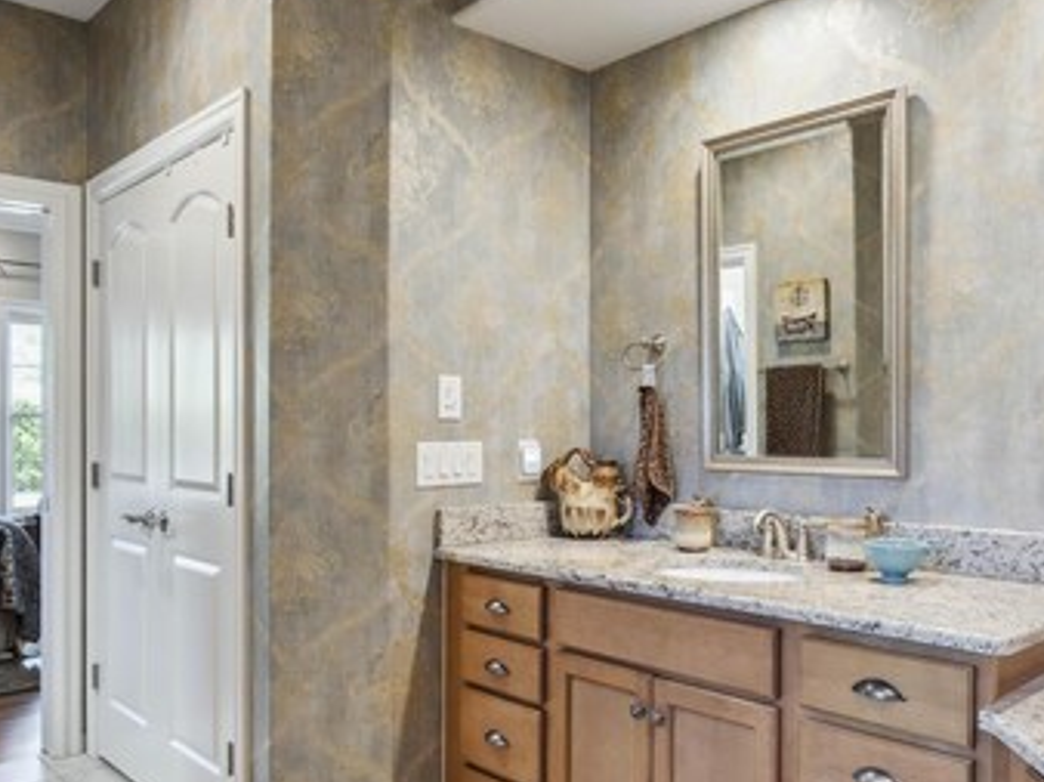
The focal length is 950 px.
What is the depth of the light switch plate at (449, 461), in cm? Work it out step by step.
Edges: (415, 464), (483, 464)
Physical size ≈ 18.5 cm
Size in pixels = 483 − 415 = 68 px
Depth = focal length × physical size ÷ size in pixels = 950 × 18.5 ÷ 68 = 258.5 cm
